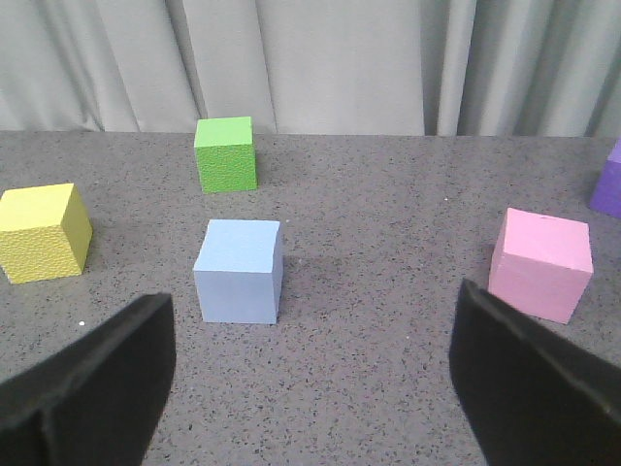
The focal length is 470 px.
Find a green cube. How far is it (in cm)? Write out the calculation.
Position in the image: (223, 141)
Endpoints: (222, 118), (227, 190)
Span in pixels = sqrt((227 - 222)^2 + (190 - 118)^2) = 72 px
Physical span ≈ 8.1 cm
Depth = focal length * physical span / span in pixels = 470 * 8.1 / 72 = 52.9 cm
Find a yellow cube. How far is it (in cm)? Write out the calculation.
Position in the image: (46, 230)
Endpoints: (39, 186), (49, 278)
Span in pixels = sqrt((49 - 39)^2 + (278 - 186)^2) = 93 px
Physical span ≈ 8.4 cm
Depth = focal length * physical span / span in pixels = 470 * 8.4 / 93 = 42.5 cm
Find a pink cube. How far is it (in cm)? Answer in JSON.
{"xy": [541, 264], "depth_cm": 36.0}
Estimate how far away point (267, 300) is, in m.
0.371
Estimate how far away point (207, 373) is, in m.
0.355
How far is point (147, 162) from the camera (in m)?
0.589
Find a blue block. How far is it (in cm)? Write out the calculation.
Position in the image: (238, 267)
Endpoints: (238, 220), (238, 322)
Span in pixels = 322 - 220 = 102 px
Physical span ≈ 8.3 cm
Depth = focal length * physical span / span in pixels = 470 * 8.3 / 102 = 38.2 cm
